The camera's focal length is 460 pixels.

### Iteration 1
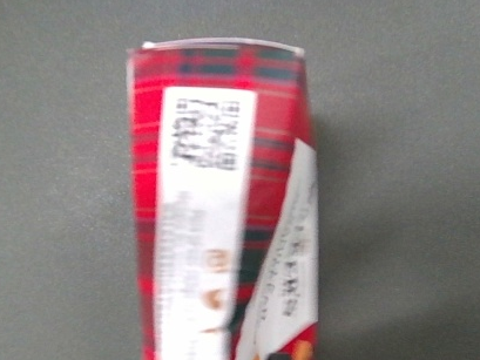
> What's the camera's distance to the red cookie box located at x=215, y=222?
About 10.0 centimeters
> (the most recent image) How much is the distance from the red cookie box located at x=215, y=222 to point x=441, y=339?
About 14.4 centimeters

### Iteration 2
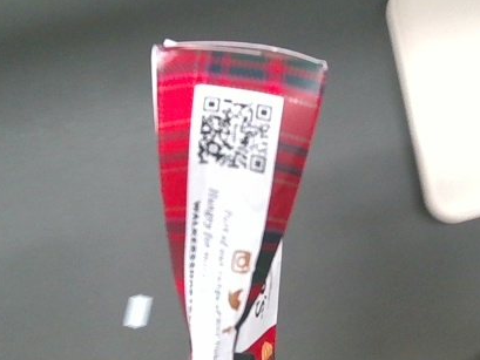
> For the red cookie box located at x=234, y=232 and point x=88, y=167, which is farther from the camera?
Point x=88, y=167
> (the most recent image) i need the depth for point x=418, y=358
About 52.4 centimeters
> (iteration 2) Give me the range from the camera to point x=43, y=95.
About 51.1 centimeters

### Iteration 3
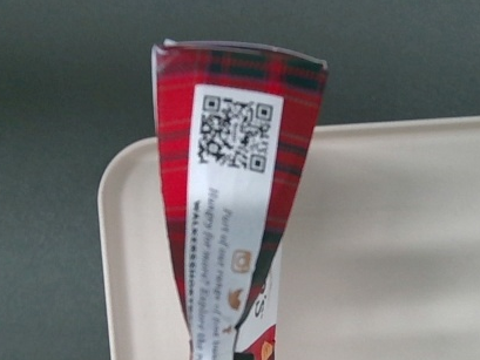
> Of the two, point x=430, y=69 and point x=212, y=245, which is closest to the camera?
Point x=212, y=245
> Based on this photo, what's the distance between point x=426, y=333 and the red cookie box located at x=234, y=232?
About 21.9 centimeters
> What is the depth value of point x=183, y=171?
About 9.1 centimeters
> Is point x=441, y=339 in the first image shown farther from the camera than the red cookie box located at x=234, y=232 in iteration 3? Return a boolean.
True

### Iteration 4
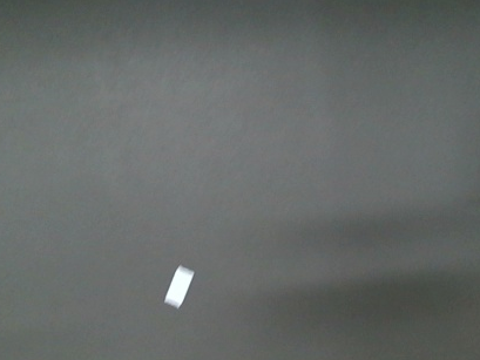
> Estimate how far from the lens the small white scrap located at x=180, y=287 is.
About 45.9 centimeters
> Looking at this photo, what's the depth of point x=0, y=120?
About 45.9 centimeters
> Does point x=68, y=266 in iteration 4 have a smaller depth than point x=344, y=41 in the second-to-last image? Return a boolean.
False
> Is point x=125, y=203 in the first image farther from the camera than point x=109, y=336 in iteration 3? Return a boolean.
False
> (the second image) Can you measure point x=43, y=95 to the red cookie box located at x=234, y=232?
About 47.9 centimeters
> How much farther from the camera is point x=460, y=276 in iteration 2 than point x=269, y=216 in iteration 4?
6.8 centimeters
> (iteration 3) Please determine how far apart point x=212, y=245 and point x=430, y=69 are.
About 23.5 centimeters
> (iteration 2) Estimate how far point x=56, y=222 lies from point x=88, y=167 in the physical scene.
About 7.4 centimeters
